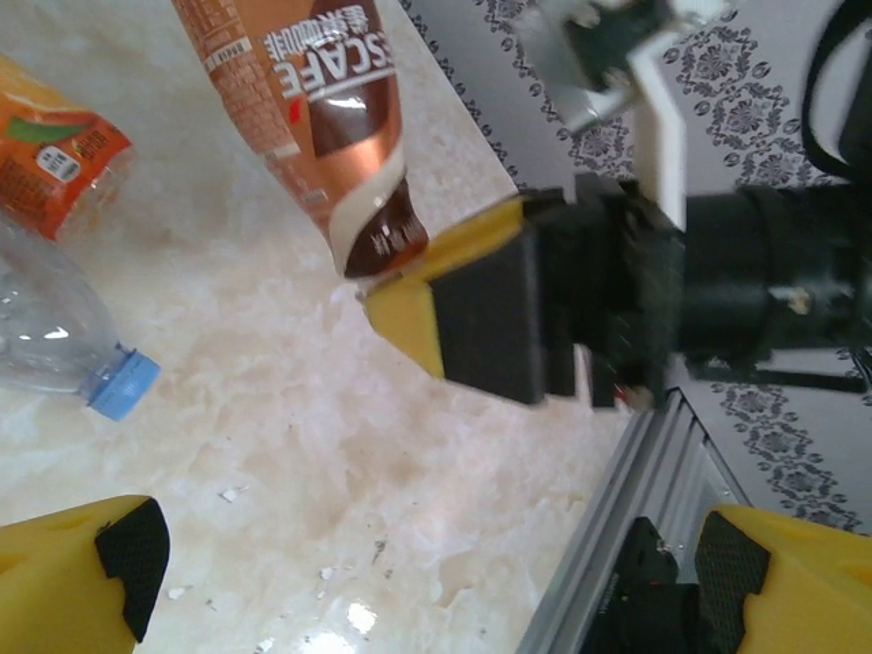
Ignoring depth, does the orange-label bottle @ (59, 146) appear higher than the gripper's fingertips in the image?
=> Yes.
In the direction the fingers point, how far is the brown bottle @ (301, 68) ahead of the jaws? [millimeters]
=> Roughly 105 millimeters ahead of the tips.
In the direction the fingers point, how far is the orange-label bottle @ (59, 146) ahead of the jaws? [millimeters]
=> Roughly 173 millimeters ahead of the tips.
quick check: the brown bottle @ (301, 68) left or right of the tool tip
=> Left, no doubt.
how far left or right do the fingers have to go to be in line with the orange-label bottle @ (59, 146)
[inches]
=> I'd say 6.4 inches left.
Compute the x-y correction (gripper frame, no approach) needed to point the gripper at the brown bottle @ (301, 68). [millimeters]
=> Shift 38 millimeters left and 73 millimeters up.
